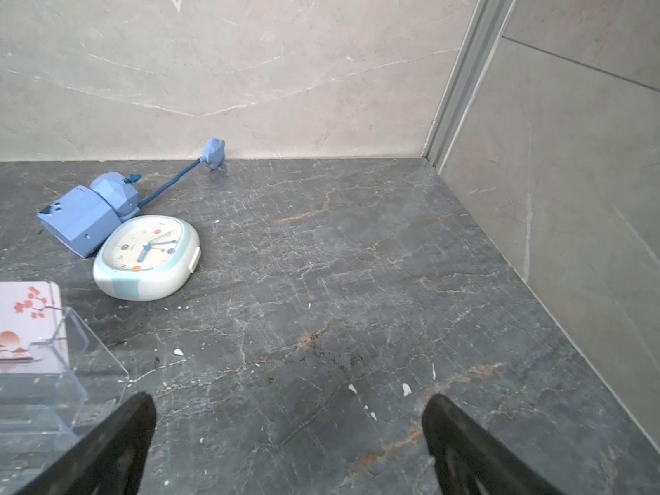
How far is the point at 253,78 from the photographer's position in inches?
17.06

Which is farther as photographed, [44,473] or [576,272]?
[576,272]

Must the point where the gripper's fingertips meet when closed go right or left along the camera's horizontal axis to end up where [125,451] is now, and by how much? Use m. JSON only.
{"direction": "left", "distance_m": 0.042}

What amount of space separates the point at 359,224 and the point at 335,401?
22.4 cm

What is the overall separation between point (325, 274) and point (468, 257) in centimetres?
18.7

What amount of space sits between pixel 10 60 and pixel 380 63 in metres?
0.557

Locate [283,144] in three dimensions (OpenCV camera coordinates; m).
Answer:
(-0.091, -0.180, 0.512)

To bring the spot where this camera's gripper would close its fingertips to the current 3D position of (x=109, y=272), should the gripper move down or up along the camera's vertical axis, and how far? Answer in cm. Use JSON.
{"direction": "up", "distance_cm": 2.8}

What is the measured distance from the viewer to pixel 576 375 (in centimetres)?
29.0

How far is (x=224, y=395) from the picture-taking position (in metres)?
0.224

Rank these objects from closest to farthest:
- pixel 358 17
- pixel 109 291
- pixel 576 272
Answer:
pixel 109 291 → pixel 576 272 → pixel 358 17

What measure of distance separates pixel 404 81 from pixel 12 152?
0.688 meters

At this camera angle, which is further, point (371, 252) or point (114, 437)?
point (371, 252)

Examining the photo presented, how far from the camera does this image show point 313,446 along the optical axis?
0.213m

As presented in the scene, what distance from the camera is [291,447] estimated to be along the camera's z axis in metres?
0.210

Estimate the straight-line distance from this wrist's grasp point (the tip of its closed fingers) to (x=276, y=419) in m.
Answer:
0.153

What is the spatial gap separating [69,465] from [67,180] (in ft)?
1.645

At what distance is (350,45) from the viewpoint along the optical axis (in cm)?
43.7

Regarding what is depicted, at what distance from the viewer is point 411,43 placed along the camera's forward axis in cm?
45.5

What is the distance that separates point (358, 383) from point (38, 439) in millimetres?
254

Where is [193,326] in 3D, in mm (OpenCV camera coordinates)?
(-137, 74, 259)

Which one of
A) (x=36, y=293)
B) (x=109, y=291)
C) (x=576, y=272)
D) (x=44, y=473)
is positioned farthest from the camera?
(x=576, y=272)

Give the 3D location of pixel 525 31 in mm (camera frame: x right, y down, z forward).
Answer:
(257, -271, 415)

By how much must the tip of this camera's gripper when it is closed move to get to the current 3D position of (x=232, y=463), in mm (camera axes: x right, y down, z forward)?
(-57, 99, 103)

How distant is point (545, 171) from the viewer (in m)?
0.400

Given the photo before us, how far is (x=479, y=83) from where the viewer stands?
1.604 feet

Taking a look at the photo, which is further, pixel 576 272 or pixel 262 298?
pixel 576 272
